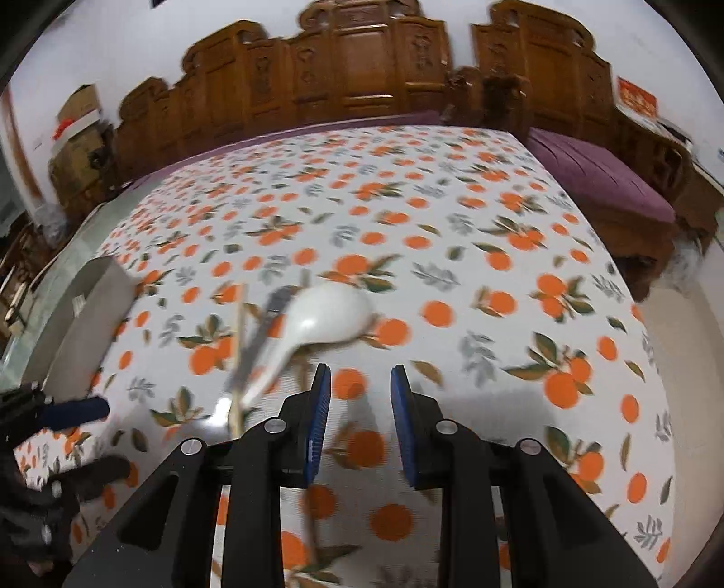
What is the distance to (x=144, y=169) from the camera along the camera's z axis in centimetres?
126.1

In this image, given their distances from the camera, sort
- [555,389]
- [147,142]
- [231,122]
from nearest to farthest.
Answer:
[555,389] → [231,122] → [147,142]

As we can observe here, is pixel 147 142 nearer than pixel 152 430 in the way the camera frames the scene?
No

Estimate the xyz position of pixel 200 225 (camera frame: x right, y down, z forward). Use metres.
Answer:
(-0.216, -0.107, 0.322)

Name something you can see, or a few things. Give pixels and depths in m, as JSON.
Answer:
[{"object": "white spoon", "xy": [326, 317], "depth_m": 0.172}]

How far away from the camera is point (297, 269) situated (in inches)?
9.09

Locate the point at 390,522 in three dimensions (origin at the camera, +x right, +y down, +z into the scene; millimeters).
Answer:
(15, 108, 107)

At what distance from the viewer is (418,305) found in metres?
0.191

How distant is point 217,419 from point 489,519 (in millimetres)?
165

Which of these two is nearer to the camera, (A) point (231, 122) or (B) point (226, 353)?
(B) point (226, 353)

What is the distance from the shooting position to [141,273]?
0.278 metres

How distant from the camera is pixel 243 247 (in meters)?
0.268

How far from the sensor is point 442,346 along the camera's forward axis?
16.7cm

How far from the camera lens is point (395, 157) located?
36.5cm

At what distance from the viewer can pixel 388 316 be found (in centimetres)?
18.8

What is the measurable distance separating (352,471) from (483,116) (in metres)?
0.678

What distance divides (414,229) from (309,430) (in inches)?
8.19

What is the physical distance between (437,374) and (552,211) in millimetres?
246
